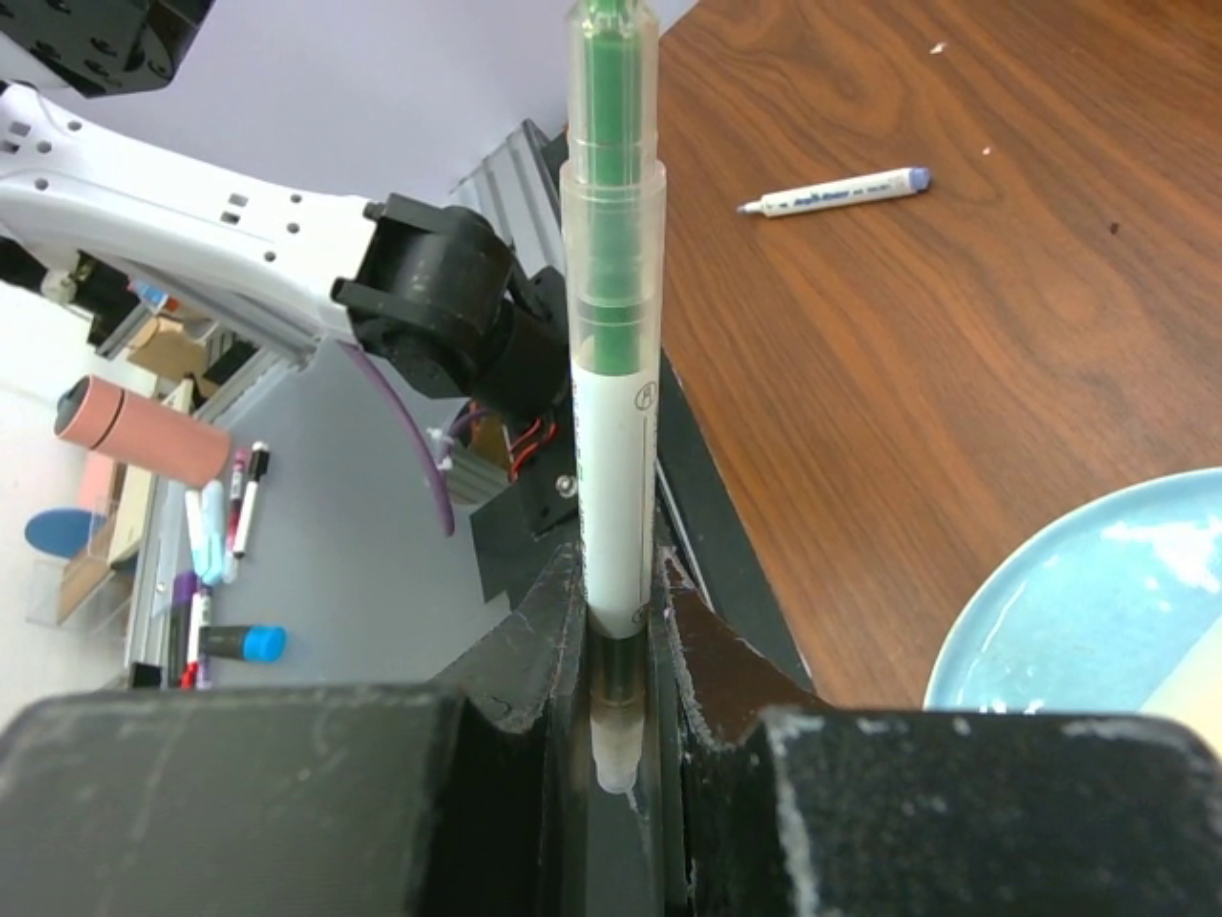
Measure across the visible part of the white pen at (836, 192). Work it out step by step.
Actual size ≈ 11.3 cm
Edge pixels: (738, 209), (930, 177)
Size in the image = sqrt((930 - 738)^2 + (209 - 177)^2) = 195 px
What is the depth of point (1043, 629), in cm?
26.8
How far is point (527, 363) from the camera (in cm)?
43.5
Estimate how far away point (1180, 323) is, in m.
0.287
